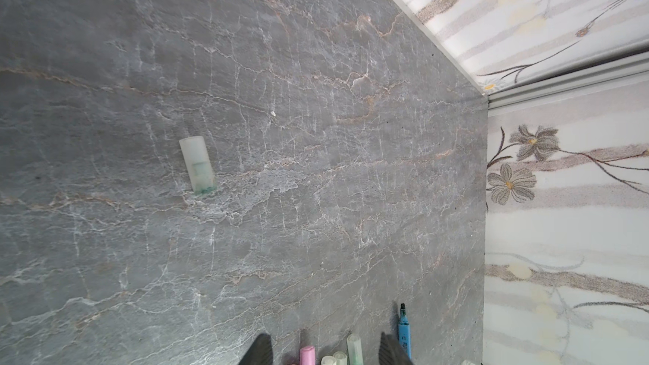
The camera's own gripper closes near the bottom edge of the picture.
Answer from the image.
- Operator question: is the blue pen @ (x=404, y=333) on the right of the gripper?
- yep
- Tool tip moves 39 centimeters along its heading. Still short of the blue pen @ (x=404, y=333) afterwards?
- nope
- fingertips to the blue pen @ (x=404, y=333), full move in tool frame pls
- right: 11.2 centimeters, down: 21.4 centimeters and forward: 16.7 centimeters
